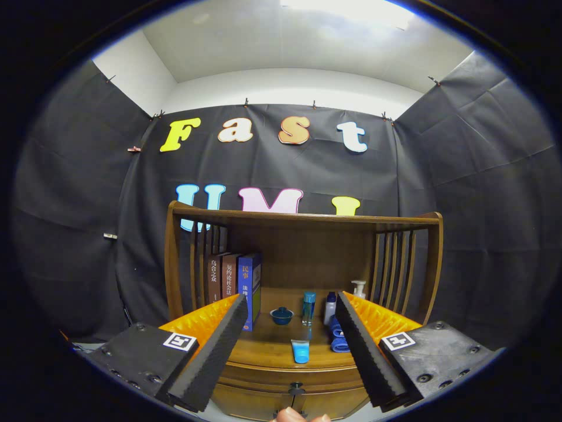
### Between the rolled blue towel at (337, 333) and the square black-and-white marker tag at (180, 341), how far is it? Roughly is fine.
44cm.

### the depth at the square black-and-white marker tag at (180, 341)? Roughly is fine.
6cm.

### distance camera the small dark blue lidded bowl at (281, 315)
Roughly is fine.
52cm.

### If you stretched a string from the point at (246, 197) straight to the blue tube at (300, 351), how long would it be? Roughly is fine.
88cm.

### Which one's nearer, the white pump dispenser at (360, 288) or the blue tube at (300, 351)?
The blue tube.

